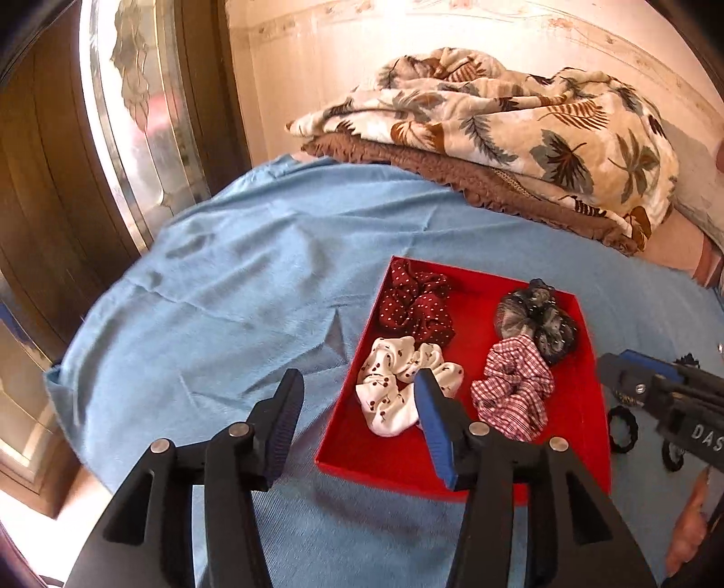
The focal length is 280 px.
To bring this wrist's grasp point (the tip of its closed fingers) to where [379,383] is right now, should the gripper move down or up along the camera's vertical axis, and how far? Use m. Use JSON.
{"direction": "down", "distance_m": 0.022}

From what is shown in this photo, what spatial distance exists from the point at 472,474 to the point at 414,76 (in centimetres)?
84.7

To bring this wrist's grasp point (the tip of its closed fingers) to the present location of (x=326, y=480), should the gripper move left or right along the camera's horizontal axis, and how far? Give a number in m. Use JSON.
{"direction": "left", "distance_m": 0.024}

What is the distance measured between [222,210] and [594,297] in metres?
0.678

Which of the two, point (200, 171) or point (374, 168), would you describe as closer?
point (374, 168)

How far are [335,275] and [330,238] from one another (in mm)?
84

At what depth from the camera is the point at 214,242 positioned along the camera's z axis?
1.344 ft

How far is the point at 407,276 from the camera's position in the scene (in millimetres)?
276

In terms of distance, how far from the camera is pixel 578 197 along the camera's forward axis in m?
0.385

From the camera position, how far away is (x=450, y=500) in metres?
0.154

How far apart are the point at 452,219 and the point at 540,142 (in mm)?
236

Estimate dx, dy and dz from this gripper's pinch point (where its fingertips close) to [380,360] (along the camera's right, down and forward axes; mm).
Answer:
(16, 9, 82)

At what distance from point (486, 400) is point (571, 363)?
134mm

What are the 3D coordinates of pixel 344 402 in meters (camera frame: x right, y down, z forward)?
(-0.012, 0.074, 0.199)

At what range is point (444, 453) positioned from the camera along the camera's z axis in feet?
0.224

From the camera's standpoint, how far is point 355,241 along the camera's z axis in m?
0.398

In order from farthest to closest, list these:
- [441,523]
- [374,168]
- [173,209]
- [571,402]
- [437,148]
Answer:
[173,209] → [374,168] → [437,148] → [571,402] → [441,523]

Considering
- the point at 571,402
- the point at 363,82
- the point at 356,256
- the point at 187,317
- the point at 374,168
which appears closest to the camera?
the point at 571,402

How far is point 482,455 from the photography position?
6.1cm

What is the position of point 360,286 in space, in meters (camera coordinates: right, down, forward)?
(0.000, -0.019, 0.327)

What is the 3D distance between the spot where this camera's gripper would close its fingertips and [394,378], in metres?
0.077

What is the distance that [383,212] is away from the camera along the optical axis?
45.0cm

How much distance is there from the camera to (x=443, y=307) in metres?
0.259

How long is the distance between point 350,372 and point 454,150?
456 mm

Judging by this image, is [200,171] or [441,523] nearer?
[441,523]

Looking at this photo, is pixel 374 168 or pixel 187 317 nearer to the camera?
pixel 187 317

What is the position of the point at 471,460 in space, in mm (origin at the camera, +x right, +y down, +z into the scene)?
(30, 43, 63)
